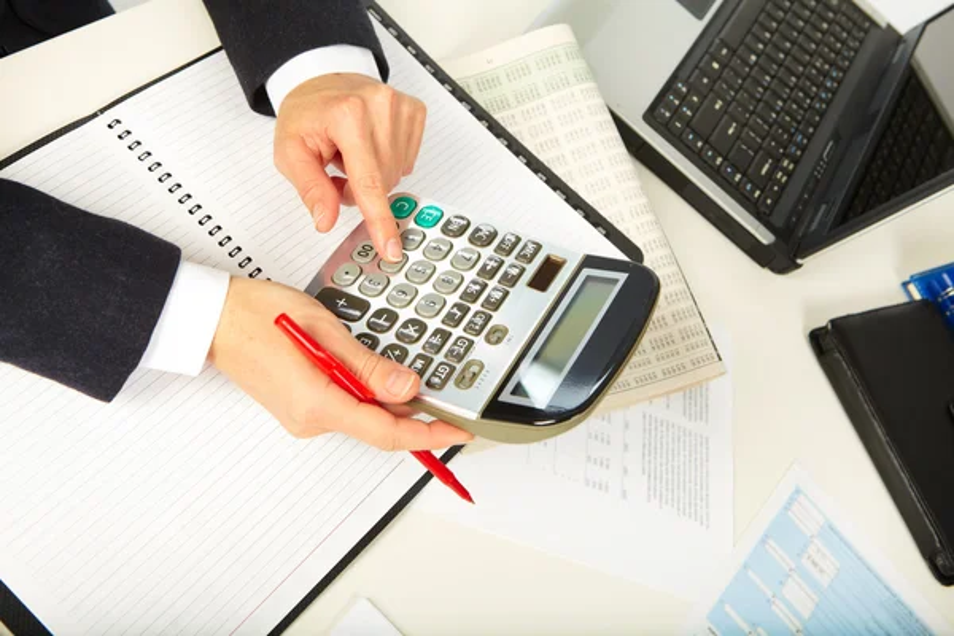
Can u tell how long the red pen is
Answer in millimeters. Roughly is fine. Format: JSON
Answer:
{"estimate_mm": 140}
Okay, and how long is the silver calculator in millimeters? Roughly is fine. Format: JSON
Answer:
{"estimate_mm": 180}
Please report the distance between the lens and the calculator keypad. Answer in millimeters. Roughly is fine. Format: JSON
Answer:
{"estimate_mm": 492}
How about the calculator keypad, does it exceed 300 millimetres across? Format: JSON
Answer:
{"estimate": false}
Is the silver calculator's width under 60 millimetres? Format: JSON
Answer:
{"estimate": false}
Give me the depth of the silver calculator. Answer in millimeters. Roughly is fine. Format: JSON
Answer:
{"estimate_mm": 484}
